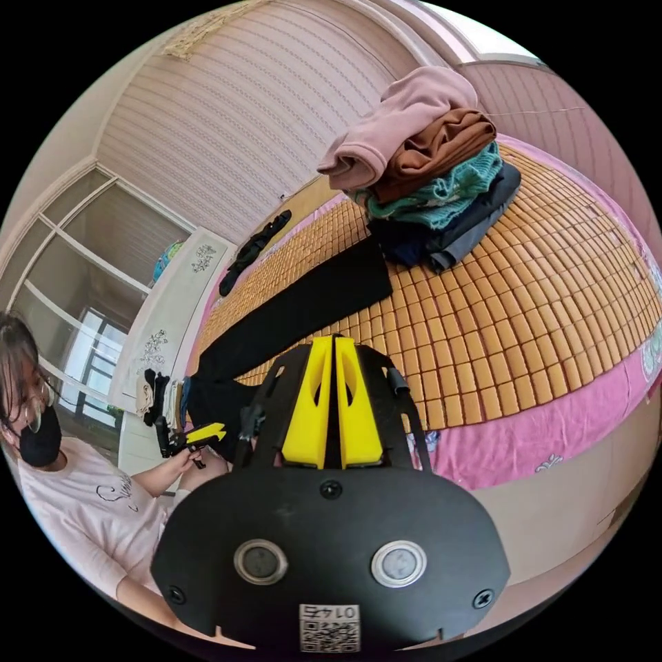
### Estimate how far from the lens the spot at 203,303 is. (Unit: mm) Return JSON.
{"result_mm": 1630}

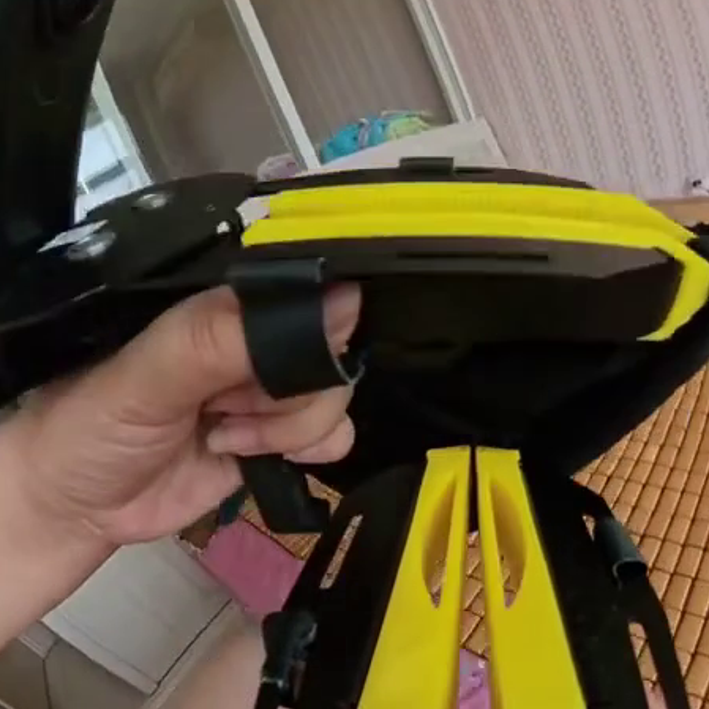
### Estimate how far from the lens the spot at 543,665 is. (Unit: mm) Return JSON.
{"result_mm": 52}

